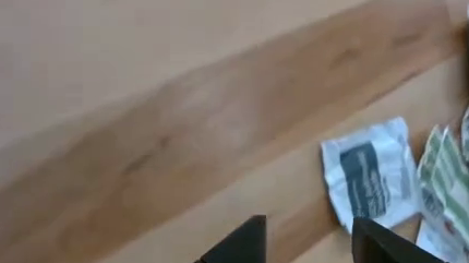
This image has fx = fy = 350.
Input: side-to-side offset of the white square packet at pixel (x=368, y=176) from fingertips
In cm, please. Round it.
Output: From here, 3 centimetres to the right.
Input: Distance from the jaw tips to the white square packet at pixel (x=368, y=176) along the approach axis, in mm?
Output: Close to 64 millimetres.
